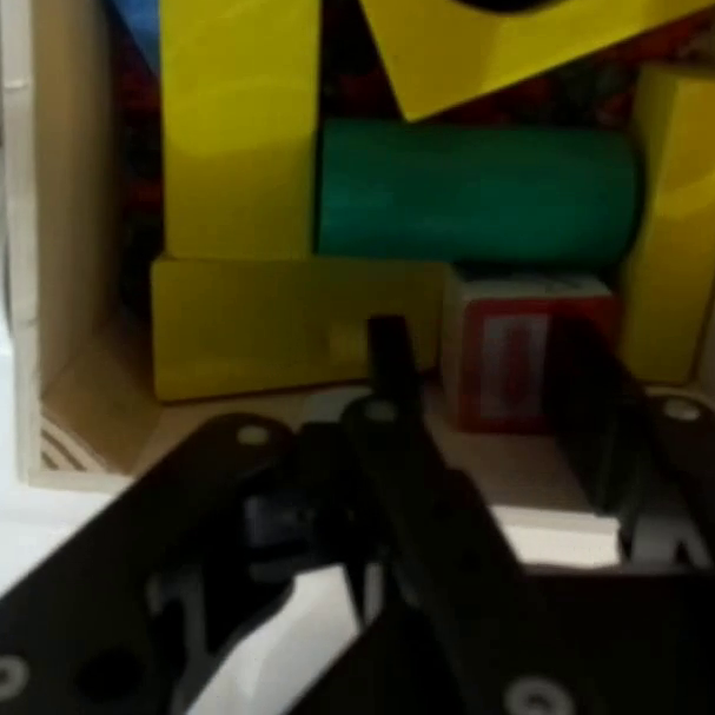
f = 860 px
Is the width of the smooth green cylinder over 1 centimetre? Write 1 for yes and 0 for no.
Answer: 1
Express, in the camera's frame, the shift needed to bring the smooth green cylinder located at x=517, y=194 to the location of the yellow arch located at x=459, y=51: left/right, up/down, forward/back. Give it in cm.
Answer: left 1.3 / up 2.4 / back 1.2
